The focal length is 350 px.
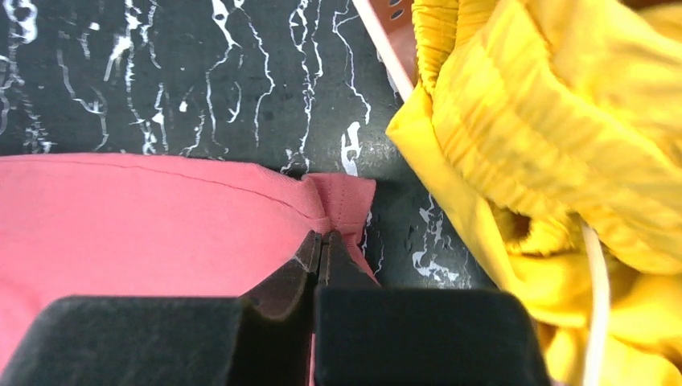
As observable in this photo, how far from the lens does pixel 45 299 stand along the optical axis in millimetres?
262

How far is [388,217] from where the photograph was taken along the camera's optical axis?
227 mm

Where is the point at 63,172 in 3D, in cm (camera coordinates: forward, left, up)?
(24.8, 20.0, 1.7)

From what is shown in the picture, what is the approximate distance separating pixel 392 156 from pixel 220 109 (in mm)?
122

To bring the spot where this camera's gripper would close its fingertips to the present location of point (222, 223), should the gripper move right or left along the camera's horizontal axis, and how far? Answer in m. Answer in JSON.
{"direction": "left", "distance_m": 0.073}

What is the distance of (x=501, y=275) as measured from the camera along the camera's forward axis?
0.478 ft

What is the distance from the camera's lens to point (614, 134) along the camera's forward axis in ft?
0.321

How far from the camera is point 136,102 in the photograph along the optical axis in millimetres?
249

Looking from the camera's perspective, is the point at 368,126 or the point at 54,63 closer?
the point at 368,126

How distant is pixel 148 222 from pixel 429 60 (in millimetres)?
212

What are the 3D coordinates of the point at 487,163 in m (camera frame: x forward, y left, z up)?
(0.130, -0.055, 0.012)

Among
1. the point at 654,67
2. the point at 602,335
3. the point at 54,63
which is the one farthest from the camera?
the point at 54,63

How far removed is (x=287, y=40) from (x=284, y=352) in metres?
0.218

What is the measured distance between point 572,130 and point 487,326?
0.318ft

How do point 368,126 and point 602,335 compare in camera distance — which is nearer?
point 602,335

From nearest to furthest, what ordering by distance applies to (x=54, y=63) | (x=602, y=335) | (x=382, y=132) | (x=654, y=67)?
(x=654, y=67), (x=602, y=335), (x=382, y=132), (x=54, y=63)

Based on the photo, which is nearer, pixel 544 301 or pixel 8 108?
pixel 544 301

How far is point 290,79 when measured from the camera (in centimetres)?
23.0

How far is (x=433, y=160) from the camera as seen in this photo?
0.149 meters

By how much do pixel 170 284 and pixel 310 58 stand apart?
18.4cm

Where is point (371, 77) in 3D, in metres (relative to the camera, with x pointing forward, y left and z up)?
(0.222, -0.019, 0.076)

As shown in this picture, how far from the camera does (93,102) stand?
0.836ft

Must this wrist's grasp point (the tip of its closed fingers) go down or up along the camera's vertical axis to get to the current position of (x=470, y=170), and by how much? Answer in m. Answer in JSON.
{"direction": "up", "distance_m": 0.028}

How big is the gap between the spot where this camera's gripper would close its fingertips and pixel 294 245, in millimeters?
83

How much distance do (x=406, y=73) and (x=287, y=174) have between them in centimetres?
9.9

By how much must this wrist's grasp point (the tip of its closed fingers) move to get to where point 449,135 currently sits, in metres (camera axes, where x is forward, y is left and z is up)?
(-0.013, -0.050, 0.042)

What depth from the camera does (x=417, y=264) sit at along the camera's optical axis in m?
0.226
